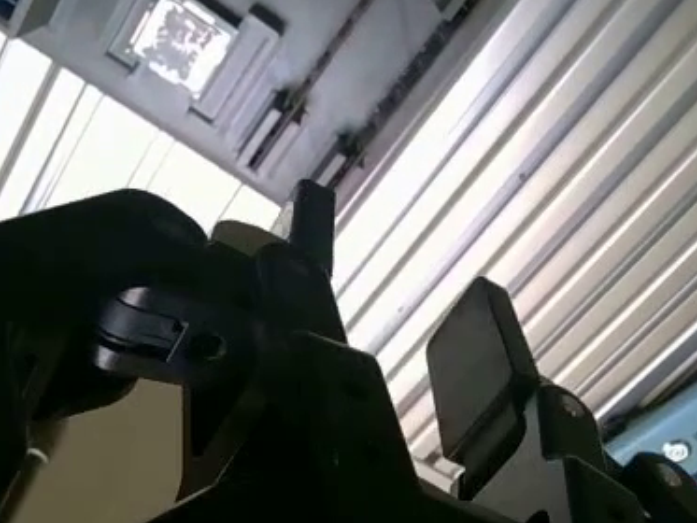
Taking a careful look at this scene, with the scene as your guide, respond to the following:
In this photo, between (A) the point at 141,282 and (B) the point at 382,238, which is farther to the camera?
(B) the point at 382,238

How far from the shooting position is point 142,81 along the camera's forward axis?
34.6 cm

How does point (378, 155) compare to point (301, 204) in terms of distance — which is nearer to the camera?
point (301, 204)

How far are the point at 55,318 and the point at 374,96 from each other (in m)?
0.281

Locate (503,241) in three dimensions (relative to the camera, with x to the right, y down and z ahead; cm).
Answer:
(8.3, -1.0, 39.3)

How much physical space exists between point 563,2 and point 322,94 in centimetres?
11.7

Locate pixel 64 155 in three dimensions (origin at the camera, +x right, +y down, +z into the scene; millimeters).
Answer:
(-143, -53, 376)

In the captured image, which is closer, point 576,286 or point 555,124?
point 555,124

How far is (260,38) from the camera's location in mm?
331

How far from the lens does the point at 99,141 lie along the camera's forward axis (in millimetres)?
372

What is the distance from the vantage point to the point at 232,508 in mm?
75

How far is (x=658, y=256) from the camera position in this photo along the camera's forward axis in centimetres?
39.4

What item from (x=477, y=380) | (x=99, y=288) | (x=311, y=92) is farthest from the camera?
(x=311, y=92)

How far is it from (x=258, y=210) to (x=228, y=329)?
29.0 cm

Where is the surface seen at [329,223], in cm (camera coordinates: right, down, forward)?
(-0.3, -0.7, 13.6)

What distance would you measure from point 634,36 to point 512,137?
0.071 metres

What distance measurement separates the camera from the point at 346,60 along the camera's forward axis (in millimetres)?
342

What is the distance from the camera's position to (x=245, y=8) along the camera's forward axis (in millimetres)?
333

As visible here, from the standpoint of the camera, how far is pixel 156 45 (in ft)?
1.085

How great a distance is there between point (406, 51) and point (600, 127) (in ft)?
0.343

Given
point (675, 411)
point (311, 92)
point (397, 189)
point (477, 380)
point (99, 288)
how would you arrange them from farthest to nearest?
point (675, 411), point (397, 189), point (311, 92), point (477, 380), point (99, 288)

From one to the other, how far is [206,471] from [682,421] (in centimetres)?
37.5

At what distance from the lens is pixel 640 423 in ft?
1.384
